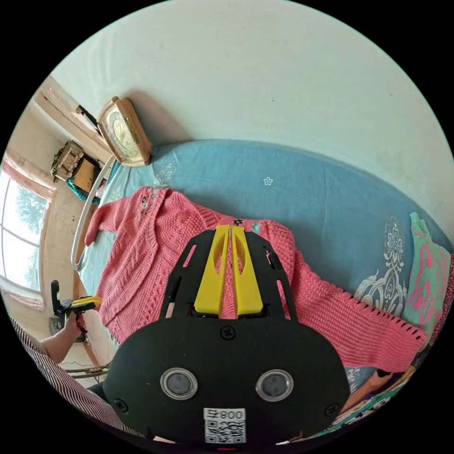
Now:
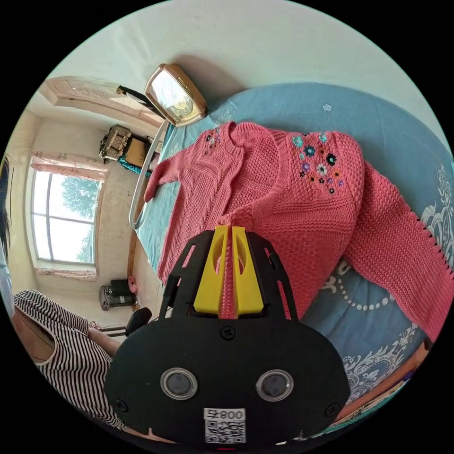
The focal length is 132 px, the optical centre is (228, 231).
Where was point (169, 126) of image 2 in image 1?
[115, 164]
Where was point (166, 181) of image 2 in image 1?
[106, 229]
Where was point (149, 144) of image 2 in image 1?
[98, 168]
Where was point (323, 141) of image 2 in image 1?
[252, 232]
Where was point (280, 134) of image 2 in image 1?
[211, 216]
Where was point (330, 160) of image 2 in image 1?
hidden
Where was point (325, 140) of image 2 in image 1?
[254, 232]
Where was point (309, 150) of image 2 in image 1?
hidden
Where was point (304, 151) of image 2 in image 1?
hidden
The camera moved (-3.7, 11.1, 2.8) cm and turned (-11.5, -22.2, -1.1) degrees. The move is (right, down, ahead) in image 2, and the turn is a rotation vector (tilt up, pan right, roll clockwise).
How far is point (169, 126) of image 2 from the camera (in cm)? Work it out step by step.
In image 1: (115, 164)
Lens distortion: too large to triangulate
Estimated depth ≈ 60.3 cm
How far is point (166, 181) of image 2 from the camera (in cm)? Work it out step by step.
In image 1: (106, 229)
Lens distortion: too large to triangulate
Estimated depth ≈ 52.0 cm
